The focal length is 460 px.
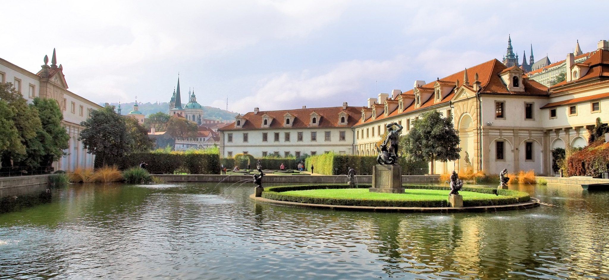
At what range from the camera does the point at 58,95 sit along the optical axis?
175ft

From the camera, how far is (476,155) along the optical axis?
46.9 metres

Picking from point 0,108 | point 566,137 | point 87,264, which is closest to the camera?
point 87,264

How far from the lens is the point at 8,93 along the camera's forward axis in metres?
35.8

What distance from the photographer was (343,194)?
2317 cm

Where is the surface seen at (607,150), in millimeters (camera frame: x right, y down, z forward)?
(24328, 823, 37188)

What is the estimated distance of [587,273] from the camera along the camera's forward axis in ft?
30.7

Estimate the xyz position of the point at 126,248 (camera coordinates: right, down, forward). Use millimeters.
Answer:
(-4502, 2739, 11742)

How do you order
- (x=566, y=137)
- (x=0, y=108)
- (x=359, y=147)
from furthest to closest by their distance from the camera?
(x=359, y=147) > (x=566, y=137) > (x=0, y=108)

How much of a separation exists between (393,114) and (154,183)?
35260 mm

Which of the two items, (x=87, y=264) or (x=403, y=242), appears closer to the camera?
(x=87, y=264)

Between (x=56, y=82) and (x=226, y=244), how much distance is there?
159 feet

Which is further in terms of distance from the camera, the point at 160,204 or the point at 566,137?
the point at 566,137

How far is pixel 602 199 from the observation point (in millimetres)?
24453

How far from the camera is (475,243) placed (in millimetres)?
12289

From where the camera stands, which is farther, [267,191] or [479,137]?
[479,137]

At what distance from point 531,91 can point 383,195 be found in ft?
109

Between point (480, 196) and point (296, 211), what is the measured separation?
10.1 metres

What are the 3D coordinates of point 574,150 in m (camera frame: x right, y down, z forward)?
(24.52, 0.99, 42.16)

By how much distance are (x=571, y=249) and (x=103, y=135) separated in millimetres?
45756

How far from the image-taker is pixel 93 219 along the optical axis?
16891 mm

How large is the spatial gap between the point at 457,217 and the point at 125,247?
38.5ft

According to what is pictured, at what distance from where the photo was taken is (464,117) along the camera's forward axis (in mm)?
49281
